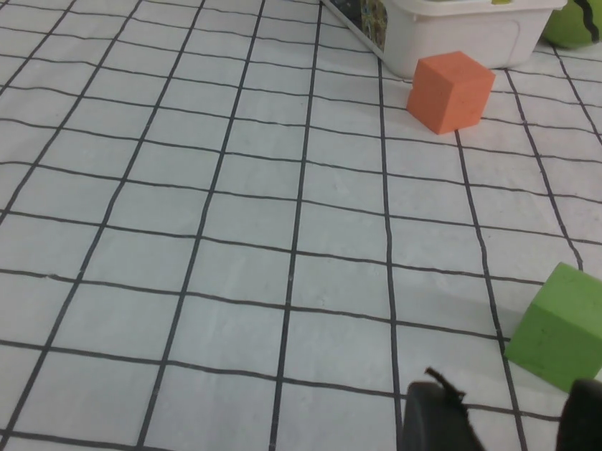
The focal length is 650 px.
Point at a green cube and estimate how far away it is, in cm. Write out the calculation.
Position in the image: (571, 325)
Edge pixels: (543, 379), (599, 279)
Apparent size = sqrt((599 - 543)**2 + (379 - 279)**2) = 115 px
Physical size ~ 4.7 cm
Depth = focal length * physical size / apparent size = 650 * 4.7 / 115 = 26.6 cm
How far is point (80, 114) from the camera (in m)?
0.388
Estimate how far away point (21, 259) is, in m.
0.294
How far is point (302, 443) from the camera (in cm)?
23.8
